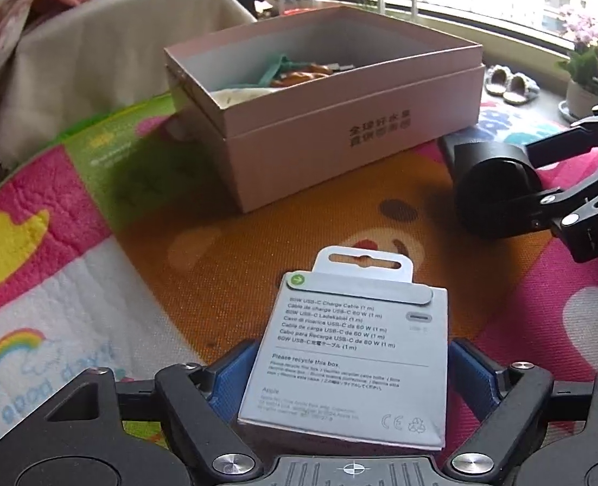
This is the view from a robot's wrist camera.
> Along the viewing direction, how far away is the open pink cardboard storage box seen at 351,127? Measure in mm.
about 241 mm
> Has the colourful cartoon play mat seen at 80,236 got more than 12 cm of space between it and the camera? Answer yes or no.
yes
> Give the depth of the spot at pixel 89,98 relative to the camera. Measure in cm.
about 40.2 cm
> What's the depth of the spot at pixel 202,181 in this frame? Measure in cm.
about 27.8 cm
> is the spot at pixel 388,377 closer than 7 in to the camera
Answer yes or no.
yes
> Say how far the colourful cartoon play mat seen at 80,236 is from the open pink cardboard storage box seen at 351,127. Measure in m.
about 0.196 m
